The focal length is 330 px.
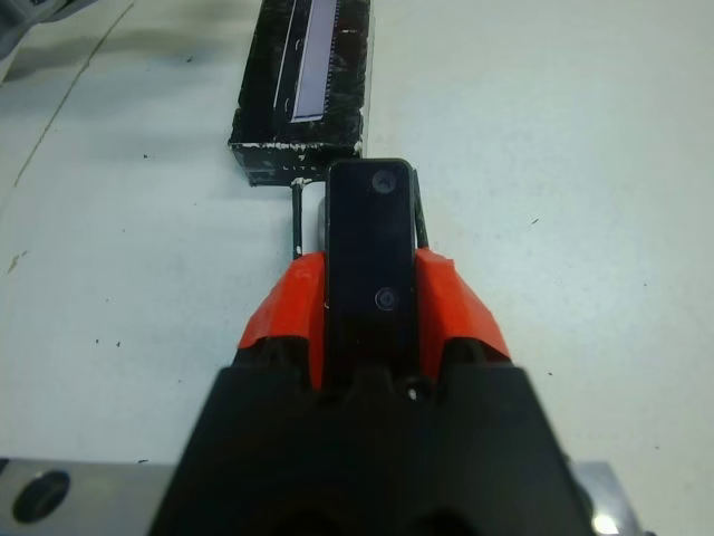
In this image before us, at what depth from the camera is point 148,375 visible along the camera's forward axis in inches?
5.08

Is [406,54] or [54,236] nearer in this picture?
[54,236]

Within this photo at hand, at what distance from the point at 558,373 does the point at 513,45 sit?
0.580 ft

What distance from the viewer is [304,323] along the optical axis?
8.0cm

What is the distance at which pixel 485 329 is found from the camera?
0.259ft

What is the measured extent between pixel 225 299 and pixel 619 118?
20.7cm

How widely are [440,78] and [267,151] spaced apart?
0.341 ft

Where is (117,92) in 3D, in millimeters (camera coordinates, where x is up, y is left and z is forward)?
(109, 138, 181)

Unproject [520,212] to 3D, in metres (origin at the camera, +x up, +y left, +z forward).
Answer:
(0.034, -0.068, 0.148)

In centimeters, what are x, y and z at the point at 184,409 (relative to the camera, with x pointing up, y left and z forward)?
(-4.5, 6.9, 12.5)

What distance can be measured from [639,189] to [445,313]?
13.6 cm

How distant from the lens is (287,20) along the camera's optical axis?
158 mm

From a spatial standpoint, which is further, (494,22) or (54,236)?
(494,22)

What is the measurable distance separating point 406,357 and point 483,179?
0.319ft

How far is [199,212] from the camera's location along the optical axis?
0.153 metres

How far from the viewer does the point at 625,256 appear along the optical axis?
140 millimetres

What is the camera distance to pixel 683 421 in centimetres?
11.9

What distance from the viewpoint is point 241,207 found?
15.3 cm

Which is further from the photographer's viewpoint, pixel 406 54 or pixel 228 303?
pixel 406 54

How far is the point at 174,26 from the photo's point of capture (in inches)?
7.82

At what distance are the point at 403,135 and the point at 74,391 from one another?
178 millimetres
